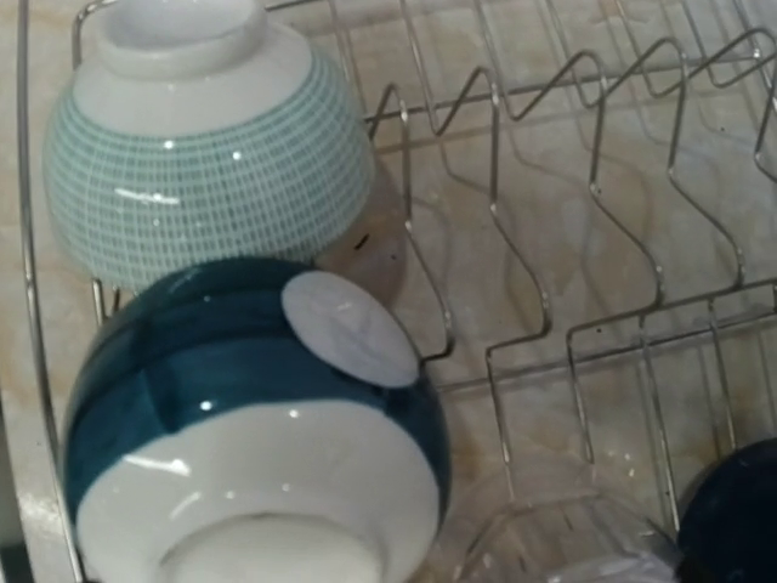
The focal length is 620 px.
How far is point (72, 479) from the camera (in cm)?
13.7
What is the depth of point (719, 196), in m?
0.26
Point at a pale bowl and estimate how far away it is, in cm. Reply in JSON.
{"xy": [206, 170], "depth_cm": 15.4}
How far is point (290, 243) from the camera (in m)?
0.17
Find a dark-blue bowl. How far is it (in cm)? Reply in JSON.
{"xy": [243, 413], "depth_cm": 12.7}
